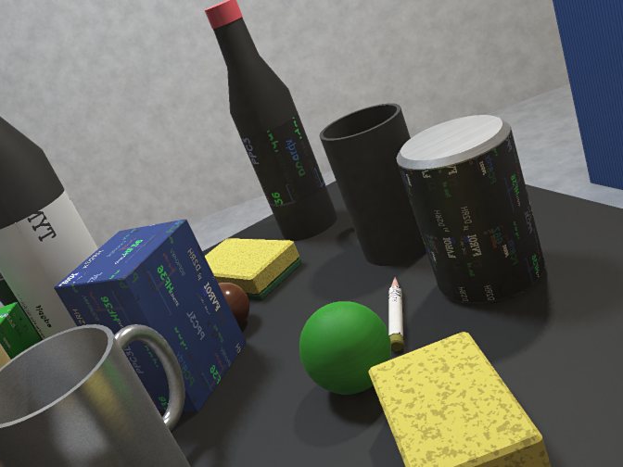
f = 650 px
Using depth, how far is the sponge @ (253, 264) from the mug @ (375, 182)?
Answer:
13.9 centimeters
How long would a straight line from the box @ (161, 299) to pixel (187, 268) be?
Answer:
3.6 centimeters
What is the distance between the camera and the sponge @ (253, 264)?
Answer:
56.9 centimeters
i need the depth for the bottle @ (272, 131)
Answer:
59.3 centimeters
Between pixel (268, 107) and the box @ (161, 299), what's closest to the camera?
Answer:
The box @ (161, 299)
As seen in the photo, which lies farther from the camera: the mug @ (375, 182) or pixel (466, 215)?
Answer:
The mug @ (375, 182)
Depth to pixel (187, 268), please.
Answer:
45.5 centimeters
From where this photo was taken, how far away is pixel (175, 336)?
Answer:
43.6 centimeters
